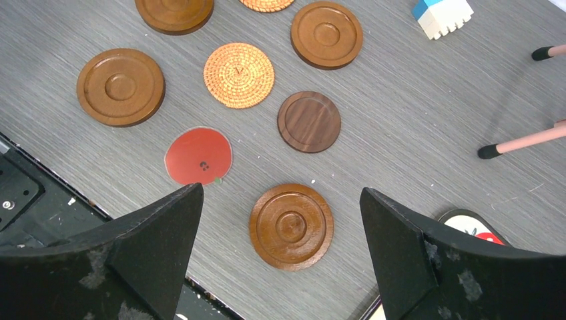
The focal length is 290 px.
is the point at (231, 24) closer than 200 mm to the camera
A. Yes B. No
B.
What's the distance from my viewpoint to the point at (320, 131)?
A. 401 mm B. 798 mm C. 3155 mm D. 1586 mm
A.
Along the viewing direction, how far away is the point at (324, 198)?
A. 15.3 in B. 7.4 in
A.
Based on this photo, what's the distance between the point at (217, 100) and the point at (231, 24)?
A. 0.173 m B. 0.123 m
B.
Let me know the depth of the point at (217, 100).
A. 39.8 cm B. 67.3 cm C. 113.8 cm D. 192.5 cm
A.
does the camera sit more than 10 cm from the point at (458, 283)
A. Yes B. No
B.
